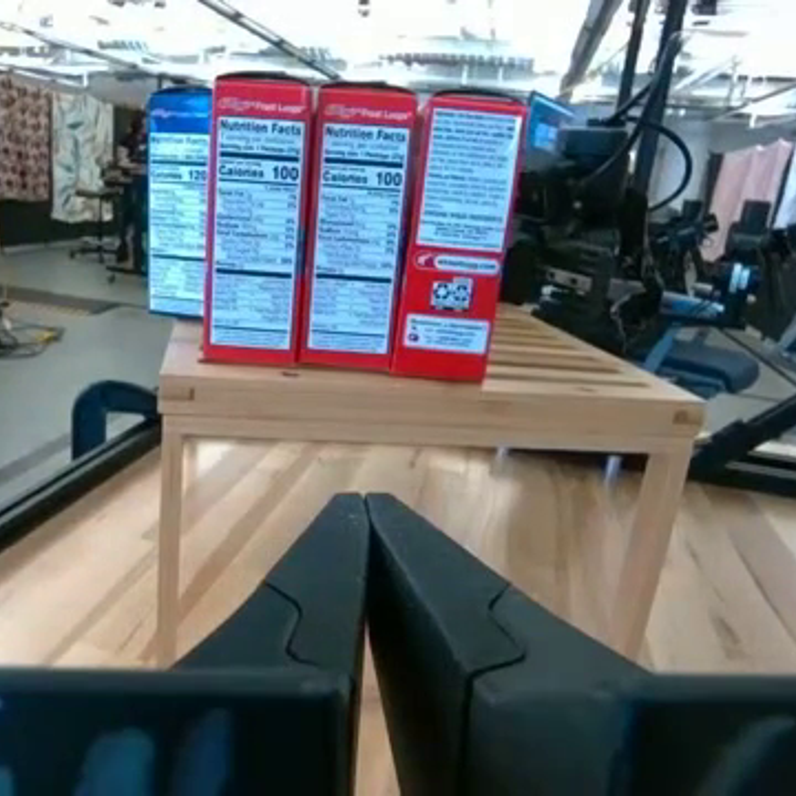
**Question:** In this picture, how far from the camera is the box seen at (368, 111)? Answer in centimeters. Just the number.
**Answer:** 29.2

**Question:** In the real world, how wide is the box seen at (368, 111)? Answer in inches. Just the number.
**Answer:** 1.6

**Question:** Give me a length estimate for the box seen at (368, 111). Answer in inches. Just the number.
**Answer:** 4.6

